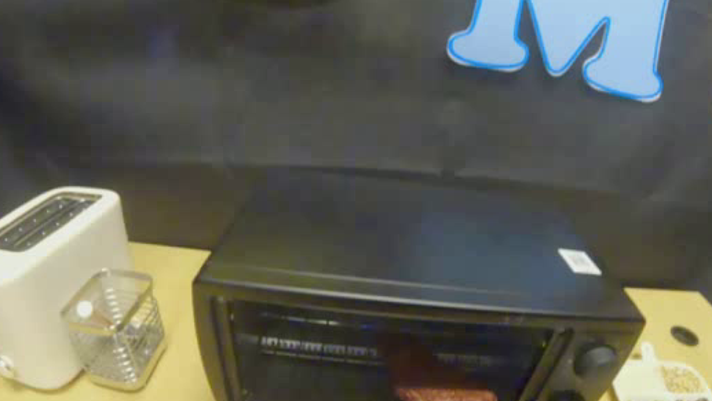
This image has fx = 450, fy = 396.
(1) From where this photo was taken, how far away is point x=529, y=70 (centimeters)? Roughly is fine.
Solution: That's 55 cm.
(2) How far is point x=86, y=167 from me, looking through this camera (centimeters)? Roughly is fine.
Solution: Estimated at 64 cm.
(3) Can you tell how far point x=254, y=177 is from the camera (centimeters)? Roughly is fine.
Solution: Point x=254, y=177 sits about 63 cm away.
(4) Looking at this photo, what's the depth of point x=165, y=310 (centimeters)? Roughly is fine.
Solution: Estimated at 54 cm.
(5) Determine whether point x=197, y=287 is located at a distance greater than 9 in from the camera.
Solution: Yep.
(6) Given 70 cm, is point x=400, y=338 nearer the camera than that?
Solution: Yep.
